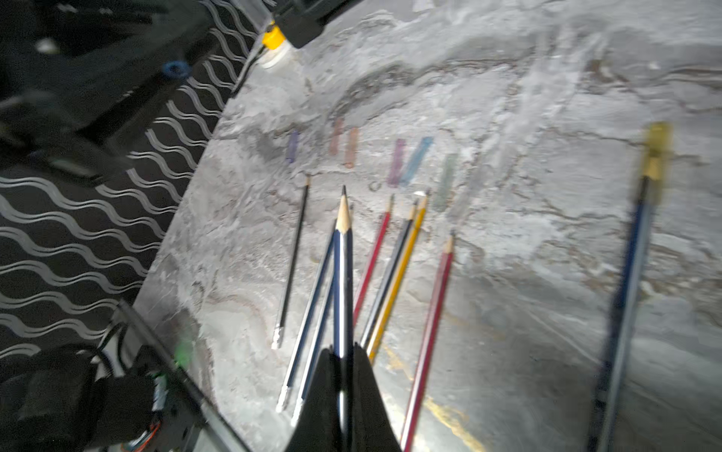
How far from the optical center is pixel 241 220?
375mm

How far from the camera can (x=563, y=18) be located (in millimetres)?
207

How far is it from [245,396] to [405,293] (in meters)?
0.19

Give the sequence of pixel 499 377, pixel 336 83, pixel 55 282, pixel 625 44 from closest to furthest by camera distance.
1. pixel 499 377
2. pixel 625 44
3. pixel 336 83
4. pixel 55 282

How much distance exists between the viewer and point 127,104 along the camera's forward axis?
0.395 feet

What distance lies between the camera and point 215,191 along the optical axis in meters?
0.46

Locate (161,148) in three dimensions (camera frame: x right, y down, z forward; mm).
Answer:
(-423, -152, 568)

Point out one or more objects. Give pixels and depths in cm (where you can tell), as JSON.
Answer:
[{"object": "bare dark pencil", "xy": [342, 254]}, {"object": "yellow-capped pencil", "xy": [641, 254], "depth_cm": 13.4}]

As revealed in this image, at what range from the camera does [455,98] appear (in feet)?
0.79

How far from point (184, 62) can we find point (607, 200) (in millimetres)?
246

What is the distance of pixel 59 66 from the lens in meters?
0.09

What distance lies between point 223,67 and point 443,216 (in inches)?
28.18

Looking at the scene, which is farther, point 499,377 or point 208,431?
point 208,431

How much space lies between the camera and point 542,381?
0.14 metres

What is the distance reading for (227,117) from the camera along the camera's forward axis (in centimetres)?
56.6

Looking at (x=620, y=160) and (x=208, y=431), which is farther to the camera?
(x=208, y=431)

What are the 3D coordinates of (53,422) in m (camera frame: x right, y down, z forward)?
(-0.256, 0.163, 0.219)

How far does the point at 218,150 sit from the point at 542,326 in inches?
22.55
